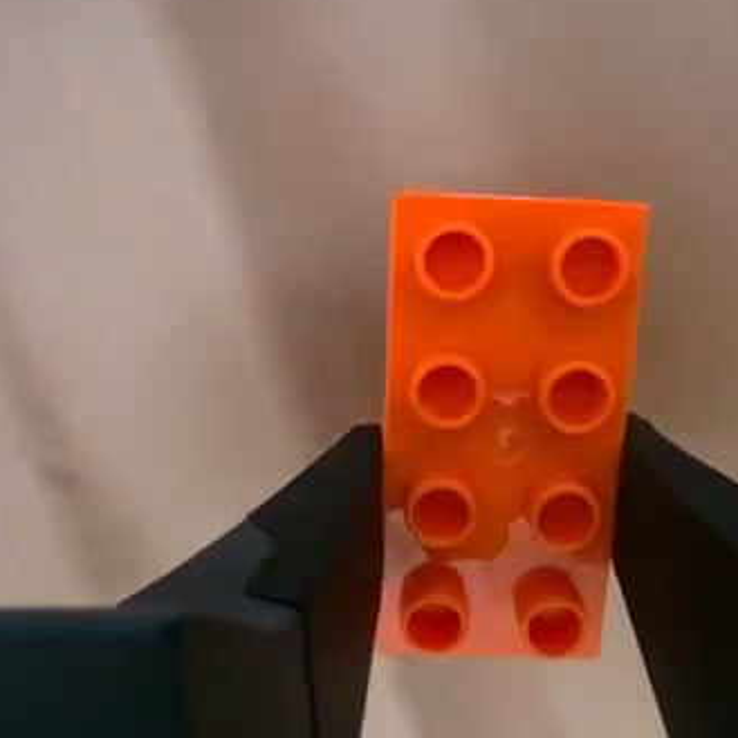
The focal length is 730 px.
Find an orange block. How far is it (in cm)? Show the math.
Location: (514, 303)
Endpoints: (497, 654), (520, 197)
Size in the image = √((520 - 497)² + (654 - 197)²) = 458 px
Actual size ≈ 6.3 cm
Distance from the camera = focal length × actual size / size in the image = 730 × 6.3 / 458 = 10.0 cm
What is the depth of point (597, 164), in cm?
11.2
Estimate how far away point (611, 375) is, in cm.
9.5
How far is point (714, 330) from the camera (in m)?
0.116
